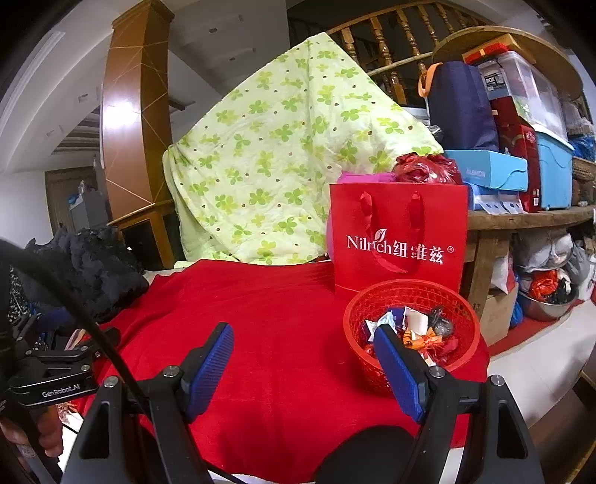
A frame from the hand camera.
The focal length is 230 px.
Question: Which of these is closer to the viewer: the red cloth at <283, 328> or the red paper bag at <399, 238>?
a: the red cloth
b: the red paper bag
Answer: b

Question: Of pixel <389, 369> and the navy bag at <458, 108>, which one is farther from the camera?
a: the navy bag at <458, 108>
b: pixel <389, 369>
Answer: a

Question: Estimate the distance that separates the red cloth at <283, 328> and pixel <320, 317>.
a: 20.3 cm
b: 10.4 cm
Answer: b

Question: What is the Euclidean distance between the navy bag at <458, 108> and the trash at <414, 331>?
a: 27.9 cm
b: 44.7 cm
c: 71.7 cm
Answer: c

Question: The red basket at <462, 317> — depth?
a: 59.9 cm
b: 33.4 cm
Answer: b

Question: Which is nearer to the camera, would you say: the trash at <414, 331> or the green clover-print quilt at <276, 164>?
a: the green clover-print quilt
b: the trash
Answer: b

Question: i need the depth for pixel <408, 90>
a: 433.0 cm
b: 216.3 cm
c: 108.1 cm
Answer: c

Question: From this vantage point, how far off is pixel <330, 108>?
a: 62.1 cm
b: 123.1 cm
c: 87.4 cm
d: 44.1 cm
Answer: c

